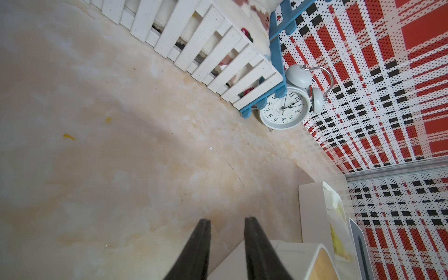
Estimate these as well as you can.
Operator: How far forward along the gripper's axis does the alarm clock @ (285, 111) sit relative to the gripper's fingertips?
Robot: 266 millimeters
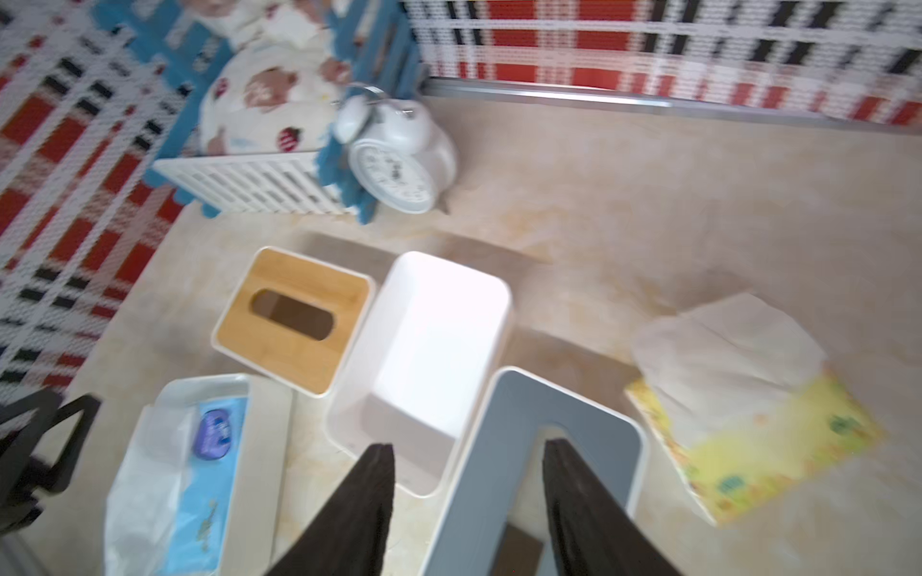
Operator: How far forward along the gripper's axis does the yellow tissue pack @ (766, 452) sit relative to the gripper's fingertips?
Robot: 110 millimeters
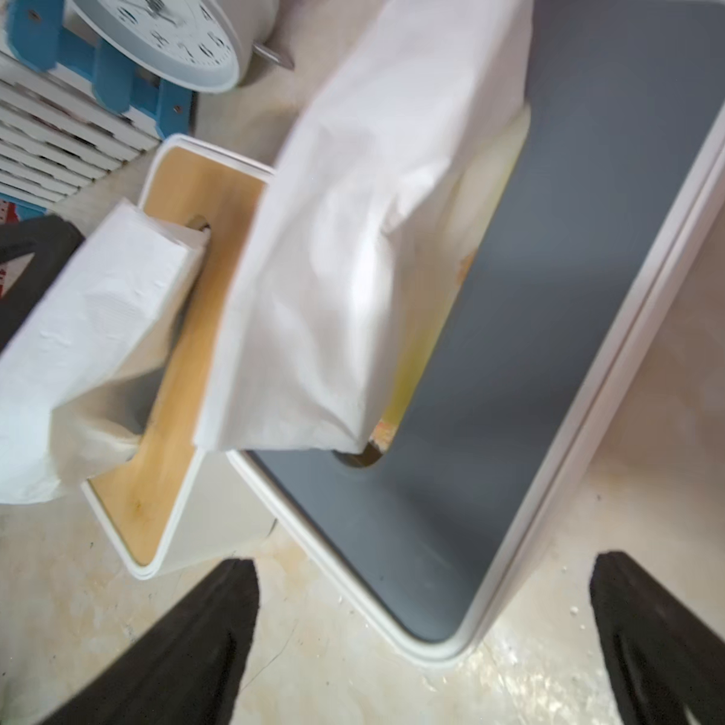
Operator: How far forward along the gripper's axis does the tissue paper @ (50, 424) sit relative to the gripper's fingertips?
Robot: 60 millimeters
